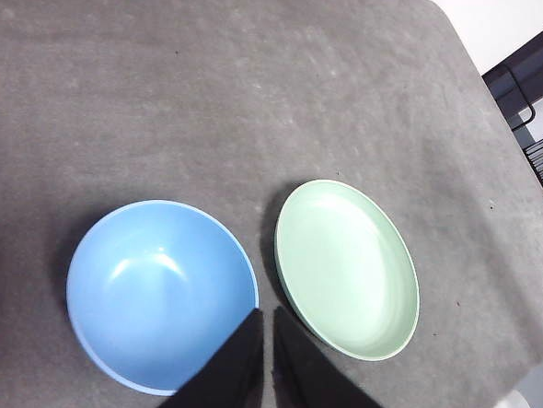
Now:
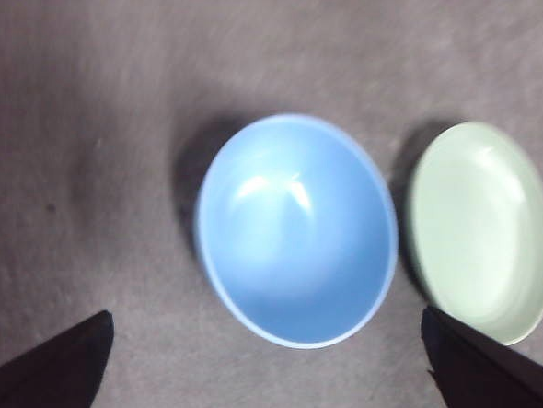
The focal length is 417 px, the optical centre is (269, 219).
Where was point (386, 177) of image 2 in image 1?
[254, 236]
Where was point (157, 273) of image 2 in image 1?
[46, 362]
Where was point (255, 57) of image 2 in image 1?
[119, 159]
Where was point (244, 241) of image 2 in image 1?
[128, 317]
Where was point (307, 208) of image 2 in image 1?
[185, 276]
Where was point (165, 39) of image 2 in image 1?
[32, 158]
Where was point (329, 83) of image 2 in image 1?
[190, 169]
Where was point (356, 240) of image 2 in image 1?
[230, 295]
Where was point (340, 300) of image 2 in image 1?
hidden
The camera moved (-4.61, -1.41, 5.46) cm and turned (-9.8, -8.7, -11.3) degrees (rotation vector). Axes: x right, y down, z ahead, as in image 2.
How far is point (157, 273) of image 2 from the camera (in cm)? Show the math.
Same point in image 1: (46, 362)
Lens distortion: small
Corrected for the turn = (46, 362) rotated by (9.8, 8.7, 11.3) degrees = (113, 244)
Disparity in x = 113 - 157 = -44 px
Pixels from centre = 113 - 269 = -156 px
Depth = (focal length * move right - pixels from centre * move ahead) / disparity = (417 * (-4.61) - (-156) * 5.46) / (-44) = (-1922.37 - (-851.76)) / (-44) = -1070.61 / (-44) = 24.3 cm
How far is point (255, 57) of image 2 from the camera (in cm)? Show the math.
Same point in image 1: (119, 159)
Lens distortion: small
Corrected for the turn = (119, 159) rotated by (9.8, 8.7, 11.3) degrees = (204, 65)
Disparity in x = 204 - 255 = -51 px
Pixels from centre = 204 - 269 = -65 px
Depth = (focal length * move right - pixels from centre * move ahead) / disparity = (417 * (-4.61) - (-65) * 5.46) / (-51) = (-1922.37 - (-354.9)) / (-51) = -1567.47 / (-51) = 30.7 cm
